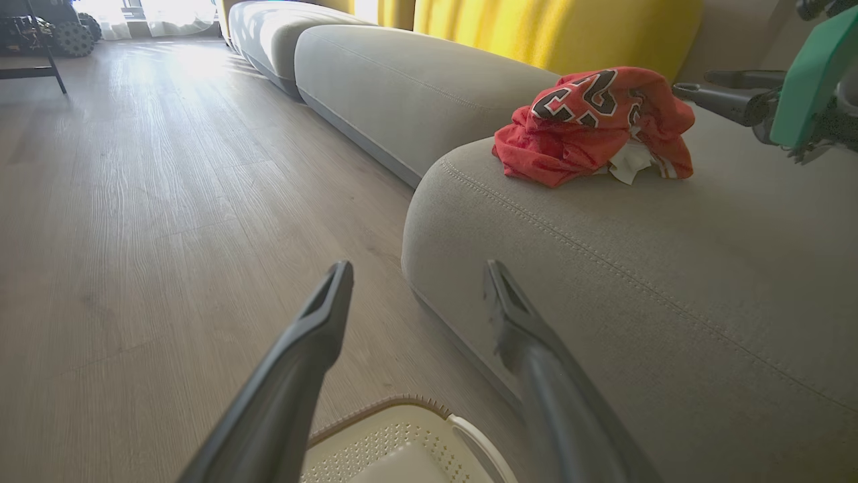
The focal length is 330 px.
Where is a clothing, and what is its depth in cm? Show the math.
Location: (612, 106)
Opposite edges: (589, 71), (595, 173)
Span in the image = sqrt((595 - 589)^2 + (173 - 71)^2) = 102 px
Actual span: about 11.3 cm
Depth = focal length * actual span / span in the image = 330 * 11.3 / 102 = 36.6 cm
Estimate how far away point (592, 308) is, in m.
0.327
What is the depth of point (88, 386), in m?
0.481
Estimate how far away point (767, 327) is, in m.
0.268
